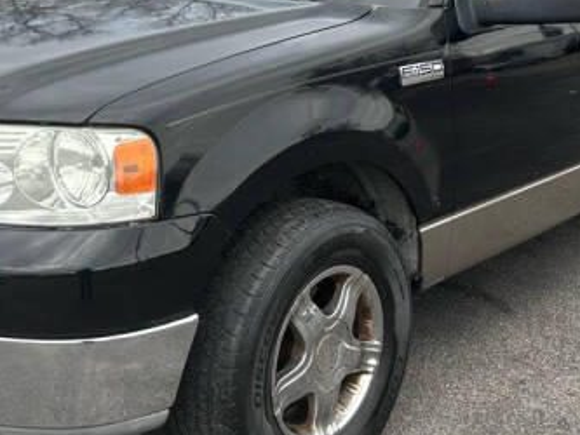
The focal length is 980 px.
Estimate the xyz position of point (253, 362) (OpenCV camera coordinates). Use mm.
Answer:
(-87, 349, 2442)

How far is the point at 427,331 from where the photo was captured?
388 centimetres

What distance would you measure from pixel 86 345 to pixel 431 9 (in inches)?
59.7

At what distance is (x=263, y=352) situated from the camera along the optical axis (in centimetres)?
248

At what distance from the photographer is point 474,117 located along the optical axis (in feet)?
10.3

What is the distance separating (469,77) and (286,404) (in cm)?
118

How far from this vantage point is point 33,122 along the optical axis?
87.0 inches

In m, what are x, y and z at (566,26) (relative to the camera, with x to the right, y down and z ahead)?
(1.03, -0.71, 3.53)

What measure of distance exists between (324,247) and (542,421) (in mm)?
1084

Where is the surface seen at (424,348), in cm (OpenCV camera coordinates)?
(50, 49, 371)

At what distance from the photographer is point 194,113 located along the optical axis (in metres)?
2.30

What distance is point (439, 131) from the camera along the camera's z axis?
2.99 metres

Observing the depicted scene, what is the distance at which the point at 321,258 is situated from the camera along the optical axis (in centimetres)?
257

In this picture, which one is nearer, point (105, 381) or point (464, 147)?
point (105, 381)

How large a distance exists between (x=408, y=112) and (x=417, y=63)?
15 cm

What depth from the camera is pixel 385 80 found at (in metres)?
2.78

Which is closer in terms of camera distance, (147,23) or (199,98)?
(199,98)

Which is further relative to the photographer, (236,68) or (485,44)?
(485,44)

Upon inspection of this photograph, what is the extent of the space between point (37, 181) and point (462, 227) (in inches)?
59.0

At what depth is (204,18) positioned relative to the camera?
282 centimetres

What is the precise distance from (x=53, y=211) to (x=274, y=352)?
0.68m

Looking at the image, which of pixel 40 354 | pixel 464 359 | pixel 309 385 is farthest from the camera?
pixel 464 359

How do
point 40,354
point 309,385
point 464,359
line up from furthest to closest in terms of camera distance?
point 464,359 → point 309,385 → point 40,354
